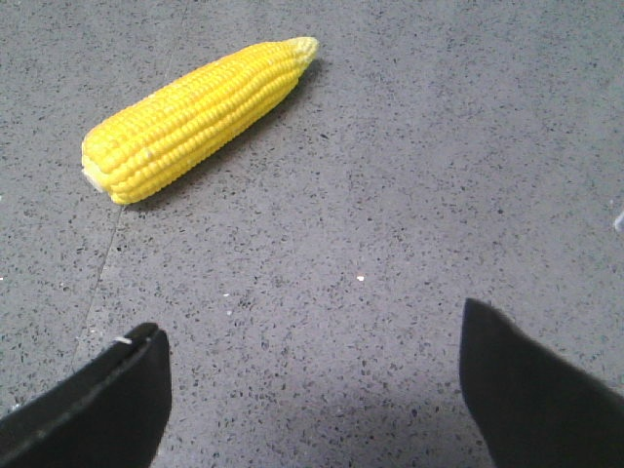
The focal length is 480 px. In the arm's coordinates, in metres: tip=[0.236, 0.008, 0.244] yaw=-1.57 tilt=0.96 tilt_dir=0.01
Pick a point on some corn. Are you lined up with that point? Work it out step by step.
Corn: at (143, 146)
Spot straight below the gripper: (324, 453)
Error right in the picture ≈ -0.098 m
Error up in the picture ≈ 0.150 m
Picture right, in the arm's axes = (cos(yaw), sin(yaw)) = (cos(-1.57), sin(-1.57)) = (0.001, -1.000)
Picture up, in the arm's axes = (-sin(yaw), cos(yaw)) = (1.000, 0.001)
Move = error right × picture right + error up × picture up = -0.098 × (0.001, -1.000) + 0.150 × (1.000, 0.001) = (0.150, 0.098) m
Goal = tip + move = (0.236, 0.008) + (0.150, 0.098) = (0.386, 0.106) m
Length of the move = √(0.150² + 0.098²) = 0.179 m
Lined up (within 0.02 m)? 0.179 ≥ 0.02, so no
